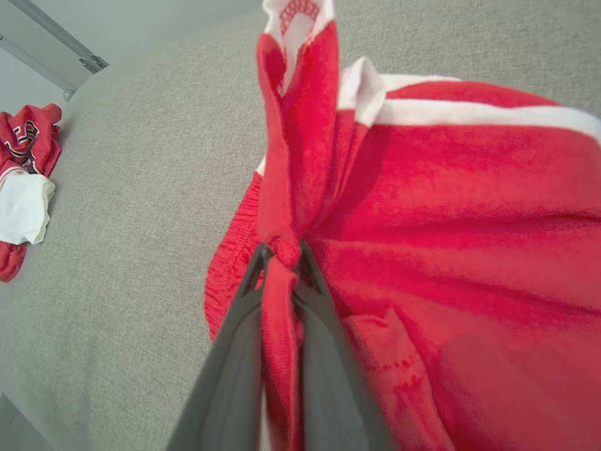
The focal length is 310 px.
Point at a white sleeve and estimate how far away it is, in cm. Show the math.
Location: (21, 218)
Endpoints: (9, 242), (31, 173)
Apparent span = sqrt((31 - 9)^2 + (242 - 173)^2) = 72 px
True span: about 9.2 cm
Distance from the camera = focal length * true span / apparent span = 310 * 9.2 / 72 = 39.6 cm
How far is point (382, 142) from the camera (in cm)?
11.9
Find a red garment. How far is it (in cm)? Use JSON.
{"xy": [24, 149], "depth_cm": 43.5}
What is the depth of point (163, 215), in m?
0.265
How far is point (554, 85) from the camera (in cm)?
15.4
